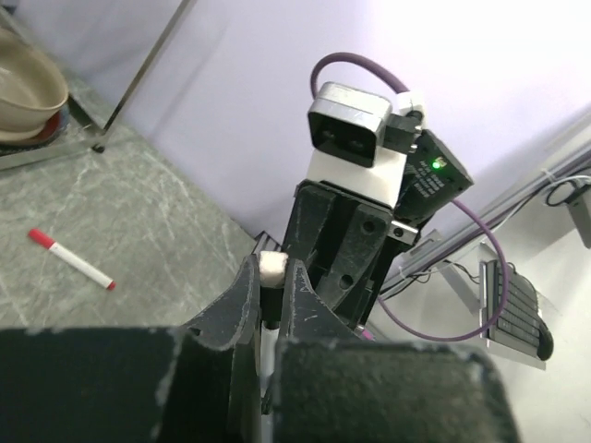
Depth reading at the point at x=19, y=303? Around 39.8 cm.
I want to know how far the point at x=539, y=87 is from the camera. Around 67.2 cm.
Can you measure the point at x=19, y=303 to the point at x=304, y=54? Around 61.9 cm.
